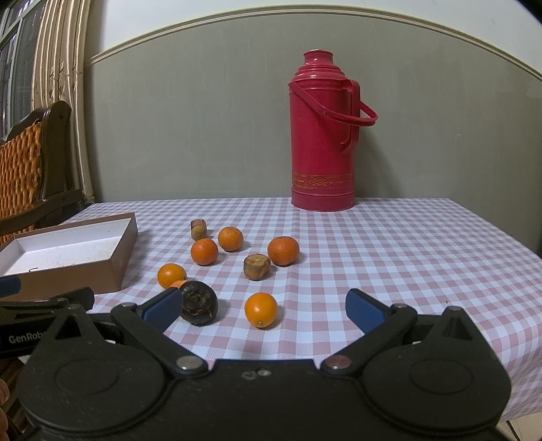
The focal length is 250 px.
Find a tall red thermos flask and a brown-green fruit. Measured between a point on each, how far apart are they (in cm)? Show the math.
Tall red thermos flask: pixel (322, 136), depth ≈ 47.8 cm
Brown-green fruit: pixel (256, 266), depth ≈ 29.1 cm
Gap across the image ≈ 26.2 cm
Depth gap = 47.8 - 29.1 = 18.7 cm
Total distance = √(gap across the image² + depth gap²) = √(26.2² + 18.7²) = 32.2 cm
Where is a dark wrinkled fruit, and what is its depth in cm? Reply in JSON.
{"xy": [198, 303], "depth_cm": 22.0}
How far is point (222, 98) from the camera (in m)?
0.615
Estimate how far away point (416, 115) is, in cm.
54.9
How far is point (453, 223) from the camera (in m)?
0.427
